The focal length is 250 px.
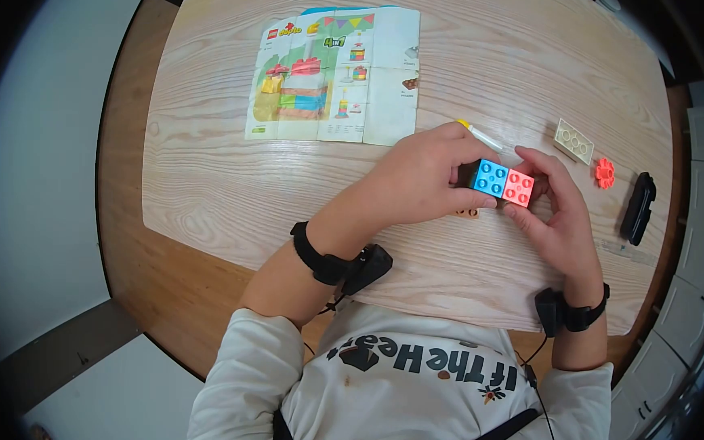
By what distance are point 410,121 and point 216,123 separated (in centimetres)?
29.4

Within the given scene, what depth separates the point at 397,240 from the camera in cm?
29.9

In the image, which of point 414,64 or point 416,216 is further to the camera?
point 414,64

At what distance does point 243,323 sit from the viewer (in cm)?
25.6

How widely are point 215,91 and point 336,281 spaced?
0.354 m

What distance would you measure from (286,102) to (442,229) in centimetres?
25.8

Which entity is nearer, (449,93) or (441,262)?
(449,93)

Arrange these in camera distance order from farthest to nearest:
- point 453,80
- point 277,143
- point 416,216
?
point 277,143, point 453,80, point 416,216

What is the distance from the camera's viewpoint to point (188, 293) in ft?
4.917

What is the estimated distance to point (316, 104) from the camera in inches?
11.42

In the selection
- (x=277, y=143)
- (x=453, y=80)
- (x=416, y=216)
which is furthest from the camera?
(x=277, y=143)

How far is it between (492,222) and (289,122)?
0.284 m

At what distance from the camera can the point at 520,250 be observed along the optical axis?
0.855ft

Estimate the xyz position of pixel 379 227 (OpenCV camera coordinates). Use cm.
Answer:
(2.5, 0.7, 22.4)

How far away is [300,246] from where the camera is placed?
0.832 ft

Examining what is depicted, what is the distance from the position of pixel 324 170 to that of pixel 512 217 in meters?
0.229

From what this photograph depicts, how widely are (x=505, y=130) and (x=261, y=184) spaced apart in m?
0.326

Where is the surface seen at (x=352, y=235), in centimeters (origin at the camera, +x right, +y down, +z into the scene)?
(0.1, 1.4, 22.9)

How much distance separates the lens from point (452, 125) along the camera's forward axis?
22.3cm

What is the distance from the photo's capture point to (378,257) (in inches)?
10.58

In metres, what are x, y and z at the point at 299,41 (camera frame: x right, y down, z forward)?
(-0.073, -0.249, 0.277)

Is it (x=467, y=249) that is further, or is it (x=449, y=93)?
(x=467, y=249)

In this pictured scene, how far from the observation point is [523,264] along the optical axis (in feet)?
0.861
